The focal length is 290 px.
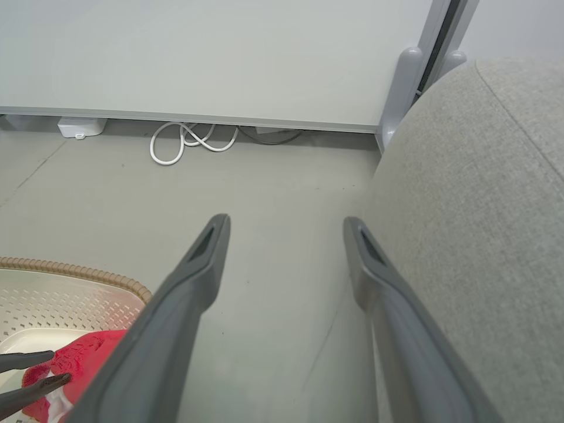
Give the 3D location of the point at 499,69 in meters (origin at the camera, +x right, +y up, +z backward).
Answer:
(0.172, 0.113, -0.215)

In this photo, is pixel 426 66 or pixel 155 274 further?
pixel 426 66

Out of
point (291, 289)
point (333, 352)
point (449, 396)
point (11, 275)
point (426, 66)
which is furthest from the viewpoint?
point (426, 66)

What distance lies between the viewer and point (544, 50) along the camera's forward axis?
47.2cm

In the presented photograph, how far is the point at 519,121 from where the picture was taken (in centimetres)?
17.0

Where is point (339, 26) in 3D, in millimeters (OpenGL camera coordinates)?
(98, 315, -476)

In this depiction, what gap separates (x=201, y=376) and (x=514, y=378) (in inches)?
14.18

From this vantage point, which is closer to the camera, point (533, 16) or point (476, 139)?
point (476, 139)

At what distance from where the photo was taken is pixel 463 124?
20.4 cm

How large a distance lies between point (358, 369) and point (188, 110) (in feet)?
1.902

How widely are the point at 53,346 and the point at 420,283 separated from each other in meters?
0.457

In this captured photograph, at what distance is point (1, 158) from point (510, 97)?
2.985ft

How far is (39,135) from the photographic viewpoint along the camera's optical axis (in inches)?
27.22

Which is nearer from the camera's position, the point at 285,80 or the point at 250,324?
the point at 250,324

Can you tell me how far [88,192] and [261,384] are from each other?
0.491m

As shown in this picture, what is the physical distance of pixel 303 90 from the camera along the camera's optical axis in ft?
1.865

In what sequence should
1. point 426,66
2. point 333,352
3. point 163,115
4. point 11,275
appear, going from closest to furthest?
point 11,275 → point 333,352 → point 426,66 → point 163,115

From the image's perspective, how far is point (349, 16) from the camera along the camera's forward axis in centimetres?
46.3

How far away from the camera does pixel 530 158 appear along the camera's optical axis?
151mm

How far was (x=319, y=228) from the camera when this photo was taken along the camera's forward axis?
1.758 feet

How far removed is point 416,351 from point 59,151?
0.819m

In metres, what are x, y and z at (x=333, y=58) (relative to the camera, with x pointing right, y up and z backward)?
(0.095, 0.282, -0.517)

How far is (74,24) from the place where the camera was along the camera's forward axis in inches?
19.50
